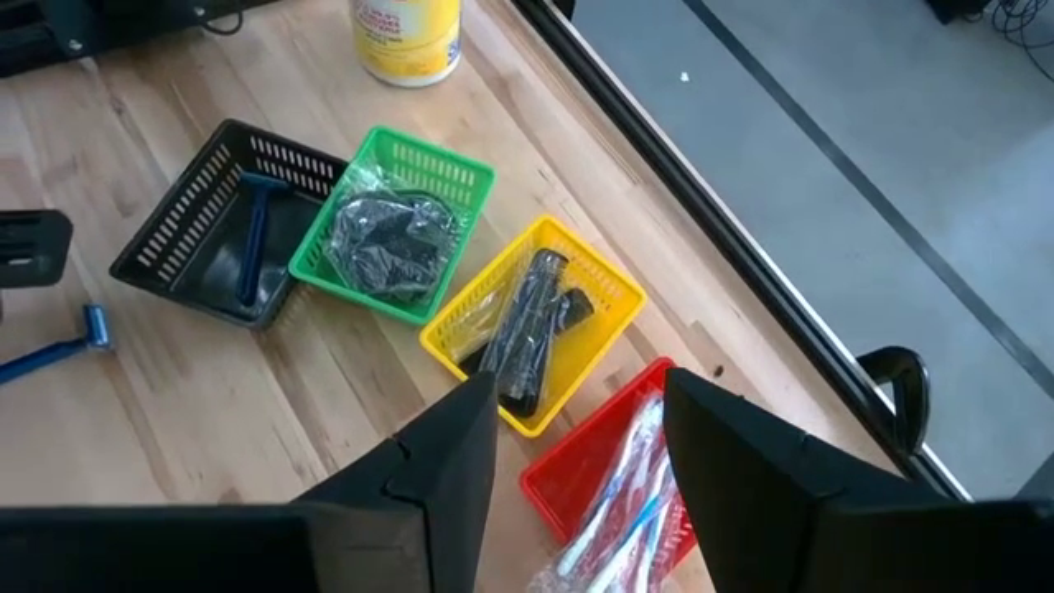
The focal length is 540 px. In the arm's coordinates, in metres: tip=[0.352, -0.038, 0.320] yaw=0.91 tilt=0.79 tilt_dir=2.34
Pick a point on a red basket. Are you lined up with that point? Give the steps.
Red basket: at (562, 478)
Going straight down, the gripper lands at: (492, 495)
Offset right in the image ≈ 0.051 m
Offset up in the image ≈ 0.012 m
Image right, in the arm's axes = (cos(yaw), sin(yaw)) = (cos(0.91), sin(0.91)) = (0.614, 0.790)
Image up, in the arm's axes = (-sin(yaw), cos(yaw)) = (-0.790, 0.614)
Move = offset right × image right + offset up × image up = 0.051 × (0.614, 0.790) + 0.012 × (-0.790, 0.614) = (0.022, 0.048) m
New position = tip + move = (0.352, -0.038) + (0.022, 0.048) = (0.374, 0.010) m
Distance to move = √(0.022² + 0.048²) = 0.053 m
Lined up (within 0.02 m)? 0.053 ≥ 0.02, so no
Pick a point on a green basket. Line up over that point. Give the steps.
Green basket: at (452, 175)
Going straight down, the gripper lands at: (492, 495)
Offset right in the image ≈ -0.047 m
Offset up in the image ≈ 0.261 m
Image right, in the arm's axes = (cos(yaw), sin(yaw)) = (cos(0.91), sin(0.91)) = (0.614, 0.790)
Image up, in the arm's axes = (-sin(yaw), cos(yaw)) = (-0.790, 0.614)
Move = offset right × image right + offset up × image up = -0.047 × (0.614, 0.790) + 0.261 × (-0.790, 0.614) = (-0.235, 0.123) m
New position = tip + move = (0.352, -0.038) + (-0.235, 0.123) = (0.117, 0.085) m
Distance to move = √((-0.235)² + 0.123²) = 0.265 m
Lined up before the move (within 0.02 m)? 0.265 ≥ 0.02, so no
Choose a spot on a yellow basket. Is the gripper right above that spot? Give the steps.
Yellow basket: at (590, 274)
Going straight down, the gripper lands at: (492, 495)
Offset right in the image ≈ 0.075 m
Offset up in the image ≈ 0.175 m
Image right, in the arm's axes = (cos(yaw), sin(yaw)) = (cos(0.91), sin(0.91)) = (0.614, 0.790)
Image up, in the arm's axes = (-sin(yaw), cos(yaw)) = (-0.790, 0.614)
Move = offset right × image right + offset up × image up = 0.075 × (0.614, 0.790) + 0.175 × (-0.790, 0.614) = (-0.092, 0.167) m
New position = tip + move = (0.352, -0.038) + (-0.092, 0.167) = (0.260, 0.129) m
Distance to move = √((-0.092)² + 0.167²) = 0.191 m
Lined up (within 0.02 m)? 0.191 ≥ 0.02, so no
